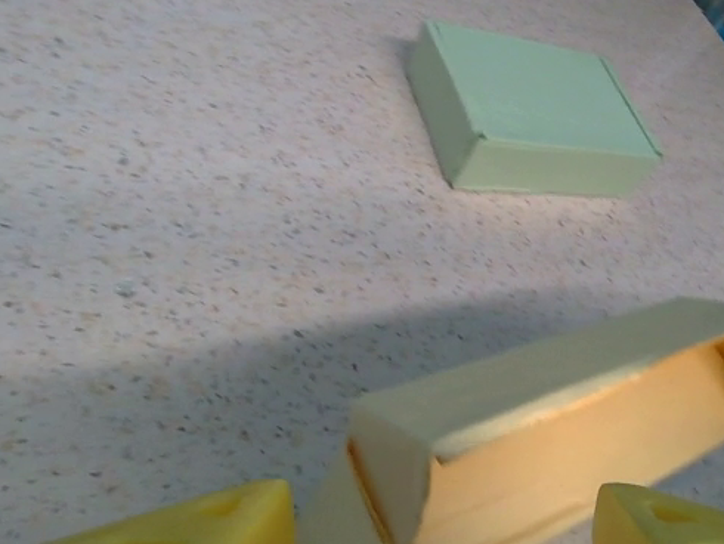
How should the gripper move sideways to get away from the paper box near (513, 470): to the left or to the right?
left
Can you tell me whether the pale green box near (522, 116) is more than 700 millimeters from the gripper's fingertips in a straight line? (Y/N)
N
Answer up or down. In the frame, which way is the pale green box near (522, 116) from the paper box near (513, 470)?
up
Would the fingertips undershoot the paper box near (513, 470) if the gripper advanced 26 millimeters? (Y/N)
Y
